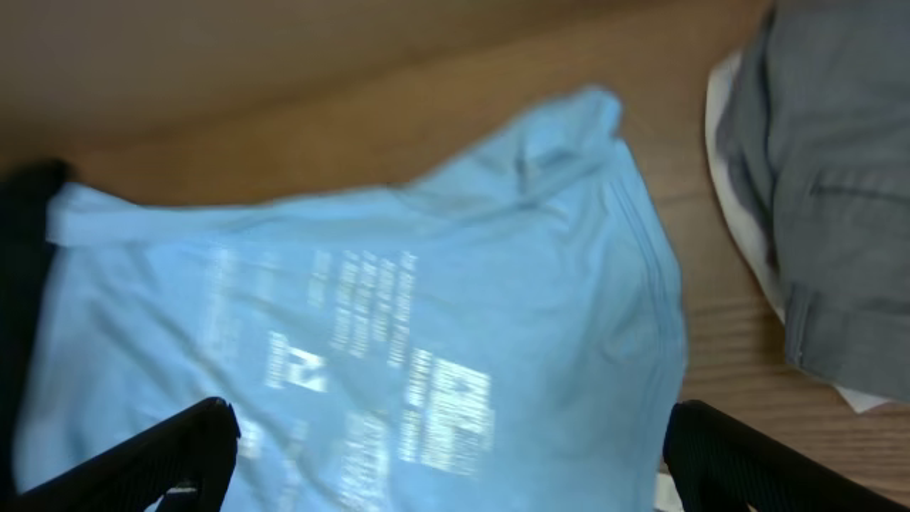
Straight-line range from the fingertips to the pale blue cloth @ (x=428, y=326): 32.7 cm.
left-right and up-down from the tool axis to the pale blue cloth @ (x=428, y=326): 2.2 cm left, 16.3 cm down.
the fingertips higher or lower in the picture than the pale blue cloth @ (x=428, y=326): Lower.
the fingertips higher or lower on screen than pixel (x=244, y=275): Lower.
